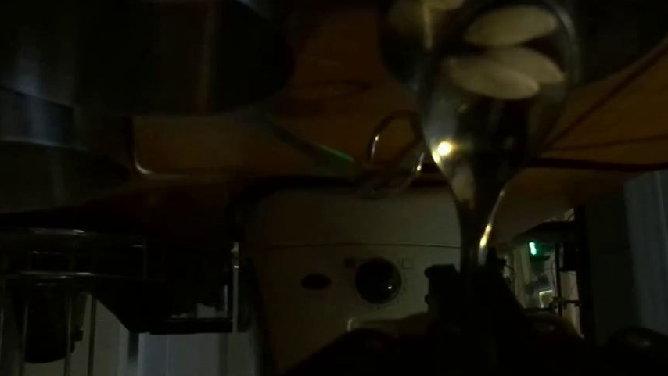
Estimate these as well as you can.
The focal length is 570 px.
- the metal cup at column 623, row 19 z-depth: 0.119 m
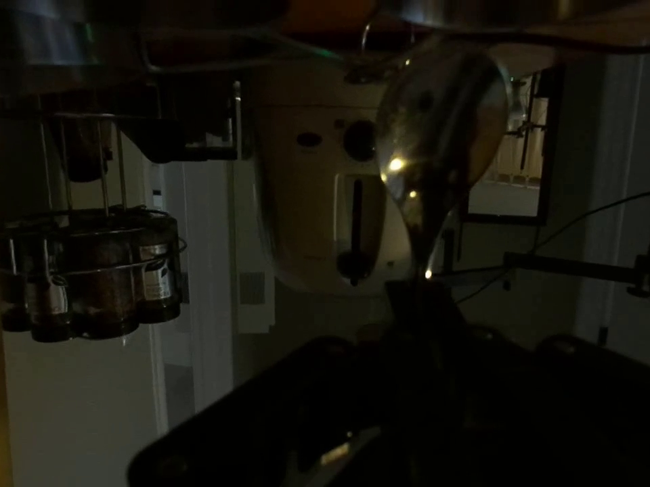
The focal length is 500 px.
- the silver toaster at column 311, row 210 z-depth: 0.338 m
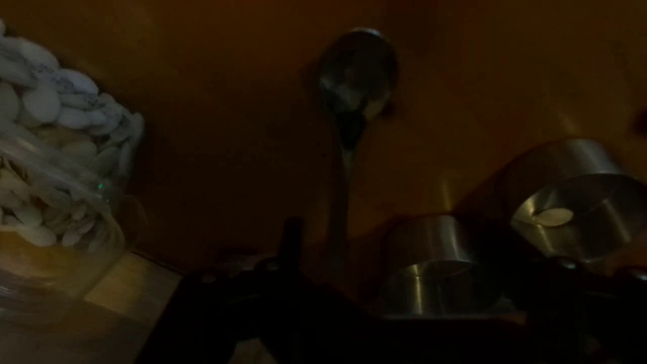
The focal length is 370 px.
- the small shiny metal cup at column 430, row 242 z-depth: 0.204 m
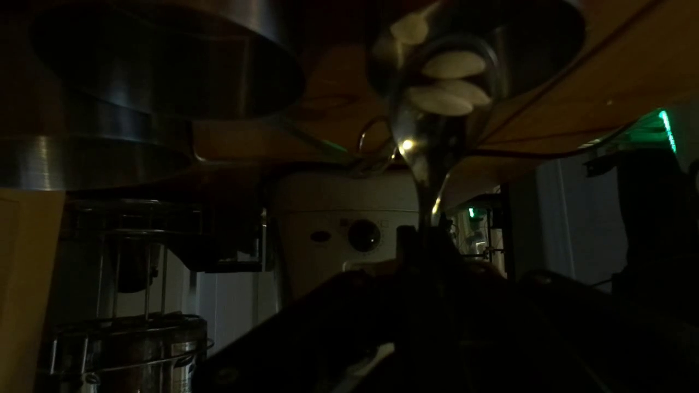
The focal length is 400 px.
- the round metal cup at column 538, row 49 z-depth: 0.119 m
